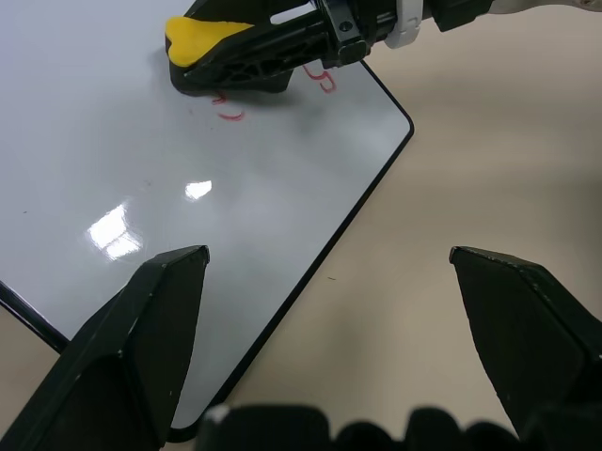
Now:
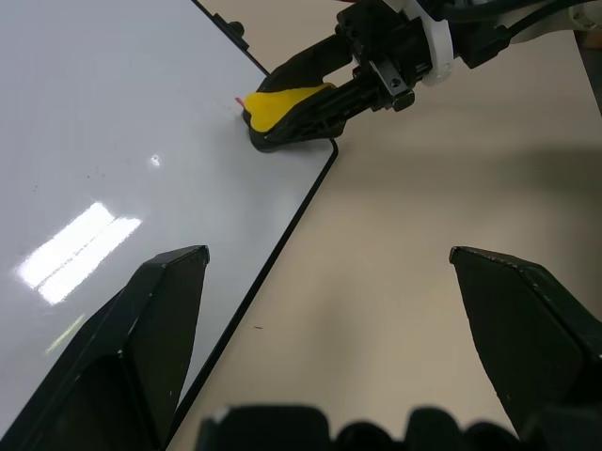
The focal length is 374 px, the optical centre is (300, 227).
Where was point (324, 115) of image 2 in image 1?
moved
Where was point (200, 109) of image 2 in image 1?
hidden
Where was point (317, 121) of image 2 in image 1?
moved
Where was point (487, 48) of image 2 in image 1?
moved
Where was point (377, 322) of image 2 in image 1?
[421, 281]
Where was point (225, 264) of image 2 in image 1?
[283, 208]
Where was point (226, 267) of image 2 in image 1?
[283, 211]
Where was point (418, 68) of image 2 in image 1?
moved
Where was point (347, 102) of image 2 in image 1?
moved
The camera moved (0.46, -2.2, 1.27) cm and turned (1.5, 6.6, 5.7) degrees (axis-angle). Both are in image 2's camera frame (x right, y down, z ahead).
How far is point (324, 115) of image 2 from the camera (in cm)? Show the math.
Same point in image 1: it moved, so can't triangulate
Depth ≈ 22.3 cm
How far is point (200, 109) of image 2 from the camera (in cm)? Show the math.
Same point in image 1: hidden, so can't triangulate
Depth ≈ 22.4 cm
